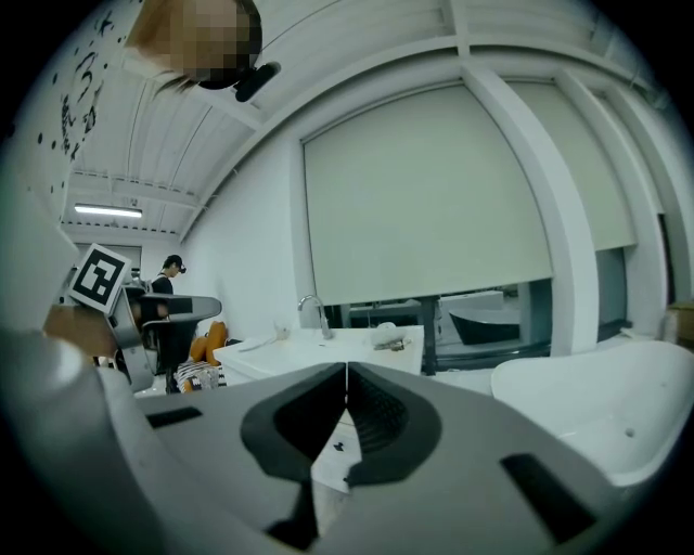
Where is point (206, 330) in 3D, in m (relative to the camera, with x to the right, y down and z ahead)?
(-2.054, 0.738, 1.849)

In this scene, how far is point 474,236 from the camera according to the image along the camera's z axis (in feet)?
2.459

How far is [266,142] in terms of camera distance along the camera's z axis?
1319 mm

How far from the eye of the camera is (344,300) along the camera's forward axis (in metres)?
1.110

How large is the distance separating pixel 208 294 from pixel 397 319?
2.441m

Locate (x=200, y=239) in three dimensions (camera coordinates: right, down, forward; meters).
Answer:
(-2.467, -0.654, 2.103)

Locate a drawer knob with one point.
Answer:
(337, 446)

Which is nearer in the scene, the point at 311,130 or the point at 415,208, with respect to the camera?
the point at 415,208

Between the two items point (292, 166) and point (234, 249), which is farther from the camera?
point (234, 249)

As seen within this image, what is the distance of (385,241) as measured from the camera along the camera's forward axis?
97.6 centimetres

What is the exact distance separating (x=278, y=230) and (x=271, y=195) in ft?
1.157

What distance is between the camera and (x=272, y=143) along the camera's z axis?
1.261 meters

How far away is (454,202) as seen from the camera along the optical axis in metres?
0.787

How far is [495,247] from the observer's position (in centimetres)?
70.0

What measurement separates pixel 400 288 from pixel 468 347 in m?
0.850

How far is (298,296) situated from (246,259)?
72.3 centimetres

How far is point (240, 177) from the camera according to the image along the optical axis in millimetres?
1511

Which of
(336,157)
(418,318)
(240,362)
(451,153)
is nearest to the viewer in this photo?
(240,362)
